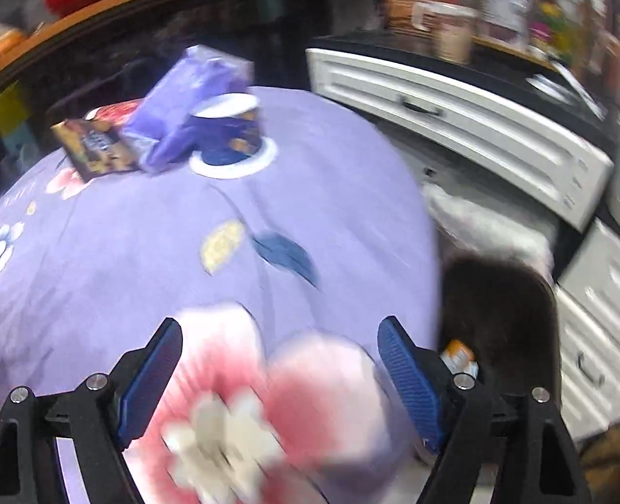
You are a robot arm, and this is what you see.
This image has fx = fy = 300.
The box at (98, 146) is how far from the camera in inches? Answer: Approximately 11.1 in
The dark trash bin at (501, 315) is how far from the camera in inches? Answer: Approximately 17.2 in
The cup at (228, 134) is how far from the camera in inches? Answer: Approximately 10.1 in
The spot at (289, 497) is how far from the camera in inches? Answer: Approximately 4.1 in
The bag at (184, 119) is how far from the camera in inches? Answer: Approximately 10.8 in
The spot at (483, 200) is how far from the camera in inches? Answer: Approximately 23.1 in
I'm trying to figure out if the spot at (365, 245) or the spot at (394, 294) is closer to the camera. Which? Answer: The spot at (394, 294)
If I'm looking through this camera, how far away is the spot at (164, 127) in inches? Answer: Approximately 11.5 in
